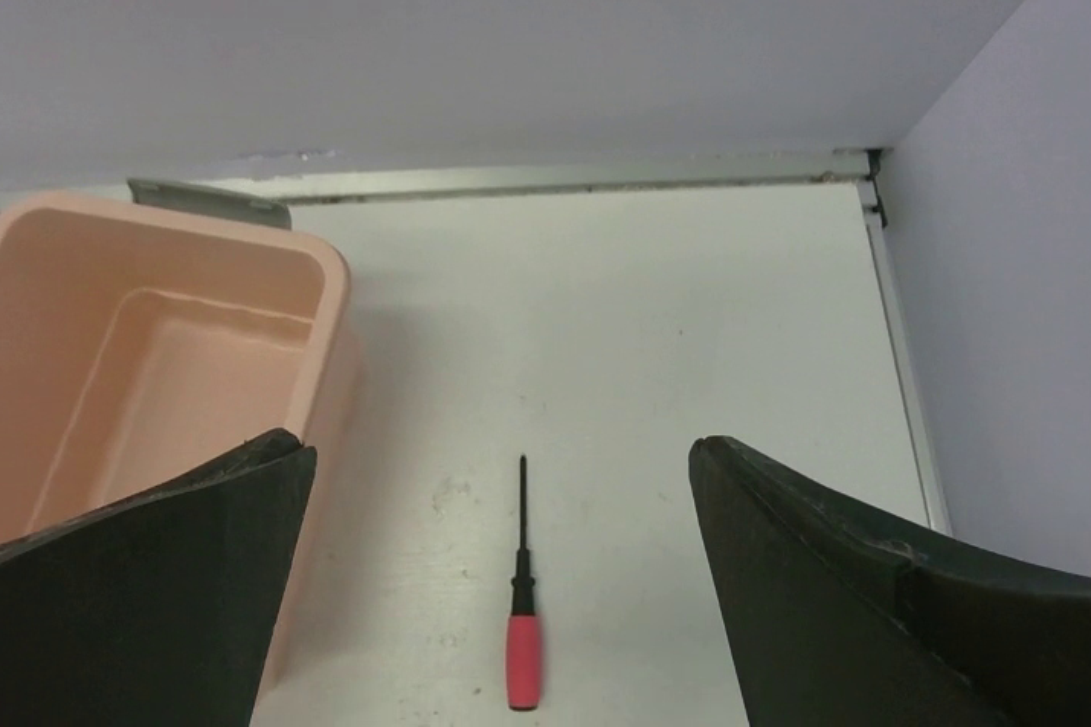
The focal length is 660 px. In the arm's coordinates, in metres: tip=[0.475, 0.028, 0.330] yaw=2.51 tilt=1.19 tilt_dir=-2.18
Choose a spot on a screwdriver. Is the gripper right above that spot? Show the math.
Screwdriver: pixel (522, 623)
Where the gripper would land: (523, 533)
Error right in the picture ≈ -0.001 m
Error up in the picture ≈ -0.056 m
Picture right, in the arm's axes = (cos(yaw), sin(yaw)) = (cos(2.51), sin(2.51)) = (-0.807, 0.590)
Picture up, in the arm's axes = (-sin(yaw), cos(yaw)) = (-0.590, -0.807)
Move = error right * picture right + error up * picture up = -0.001 * (-0.807, 0.590) + (-0.056) * (-0.590, -0.807) = (0.034, 0.045) m
Target = tip + move = (0.475, 0.028) + (0.034, 0.045) = (0.509, 0.073) m
Distance to move = sqrt(0.034^2 + 0.045^2) = 0.056 m
Lined up (within 0.02 m)? 0.056 >= 0.02, so no
